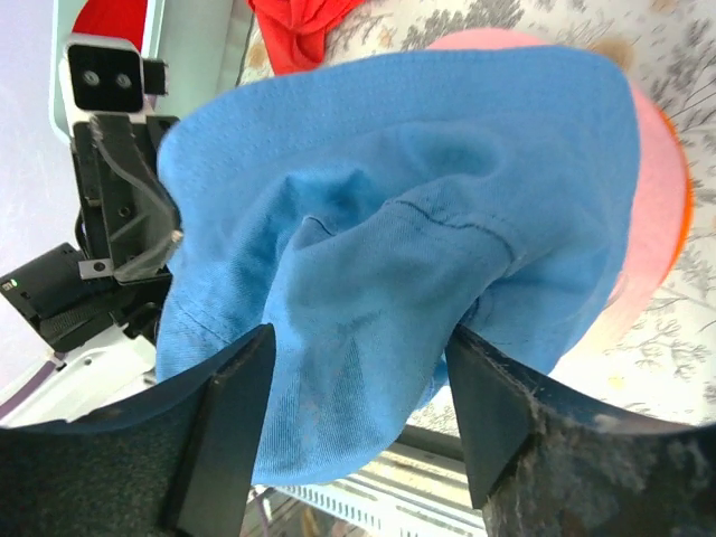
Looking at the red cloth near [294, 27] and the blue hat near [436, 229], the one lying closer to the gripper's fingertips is the blue hat.
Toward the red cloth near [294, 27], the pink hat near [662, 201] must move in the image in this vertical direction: up.
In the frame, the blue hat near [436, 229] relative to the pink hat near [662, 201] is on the left.
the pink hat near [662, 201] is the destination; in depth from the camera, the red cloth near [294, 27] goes closer
